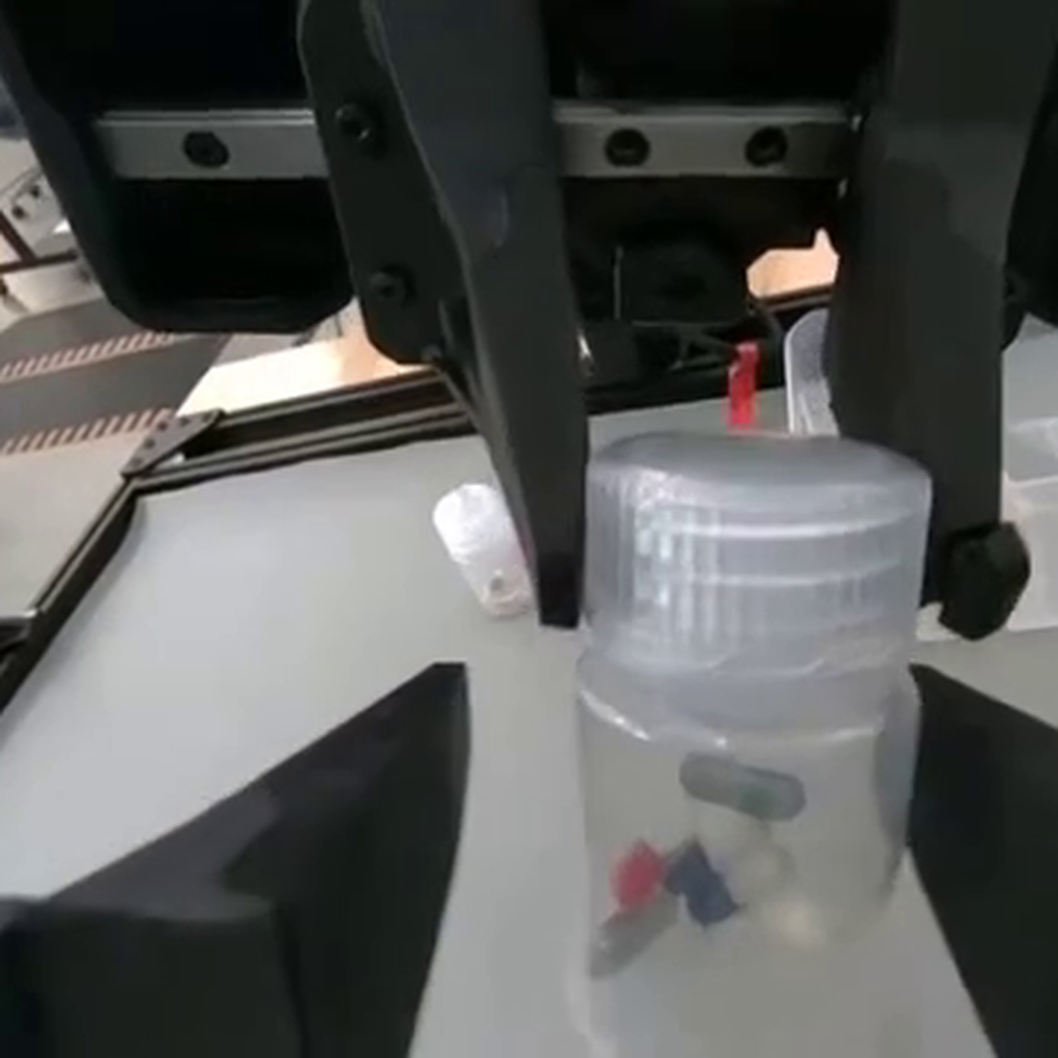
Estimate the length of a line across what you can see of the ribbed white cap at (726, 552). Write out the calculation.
Real size: about 3.2 cm
Endpoints: (589, 548), (921, 558)
Size in the image = sqrt((921 - 589)^2 + (558 - 548)^2) = 332 px
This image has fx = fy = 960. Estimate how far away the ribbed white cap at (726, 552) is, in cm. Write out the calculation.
Depth = focal length * real size / size in the image = 960 * 3.2 / 332 = 9.3 cm
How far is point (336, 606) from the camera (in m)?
0.515
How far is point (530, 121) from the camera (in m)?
0.111
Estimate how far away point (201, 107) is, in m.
0.127
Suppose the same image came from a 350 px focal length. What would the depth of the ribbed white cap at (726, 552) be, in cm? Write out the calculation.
Depth = focal length * real size / size in the image = 350 * 3.2 / 332 = 3.4 cm
